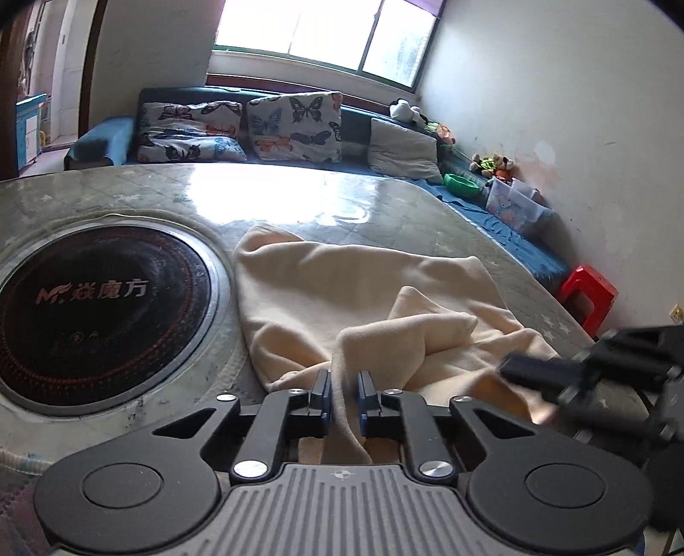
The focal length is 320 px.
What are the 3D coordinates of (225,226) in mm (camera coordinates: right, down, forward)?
(-132, -82, 329)

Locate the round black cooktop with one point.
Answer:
(98, 312)

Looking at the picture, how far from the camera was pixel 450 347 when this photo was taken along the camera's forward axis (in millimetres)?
228

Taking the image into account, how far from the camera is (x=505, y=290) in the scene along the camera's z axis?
401mm

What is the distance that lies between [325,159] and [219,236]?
68.94 inches

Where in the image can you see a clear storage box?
[515, 205]

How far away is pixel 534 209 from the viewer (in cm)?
164.8

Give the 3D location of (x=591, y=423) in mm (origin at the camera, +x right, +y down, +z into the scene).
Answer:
(122, 61, 113)

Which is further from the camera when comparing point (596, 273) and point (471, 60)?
point (471, 60)

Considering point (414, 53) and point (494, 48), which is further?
point (414, 53)

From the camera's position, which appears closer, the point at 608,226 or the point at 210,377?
the point at 210,377

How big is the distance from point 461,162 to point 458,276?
7.512 feet

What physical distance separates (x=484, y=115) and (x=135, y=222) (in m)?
2.64

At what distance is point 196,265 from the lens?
26.8 cm

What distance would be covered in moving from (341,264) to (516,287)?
0.935 feet

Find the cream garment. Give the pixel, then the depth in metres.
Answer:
(368,300), 0.288 metres

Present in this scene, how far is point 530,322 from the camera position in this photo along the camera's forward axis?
35.2 centimetres

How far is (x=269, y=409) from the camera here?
0.10 meters

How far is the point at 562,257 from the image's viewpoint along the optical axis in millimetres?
1721

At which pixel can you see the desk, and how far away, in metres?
(299, 193), 0.461 metres

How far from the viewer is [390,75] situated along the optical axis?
2.51 metres
